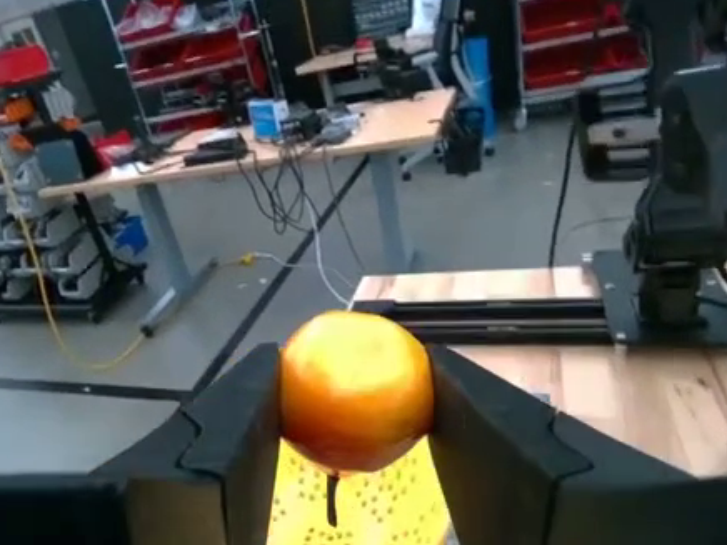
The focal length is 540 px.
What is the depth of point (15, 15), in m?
5.087
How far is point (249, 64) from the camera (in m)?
4.450
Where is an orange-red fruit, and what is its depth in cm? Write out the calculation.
Pixel: (357, 382)
Opposite edges: (356, 314), (356, 470)
Span in the image = 470 - 314 = 156 px
Actual span ≈ 2.7 cm
Distance from the camera = focal length × actual span / span in the image = 540 × 2.7 / 156 = 9.3 cm
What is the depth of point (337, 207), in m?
3.524
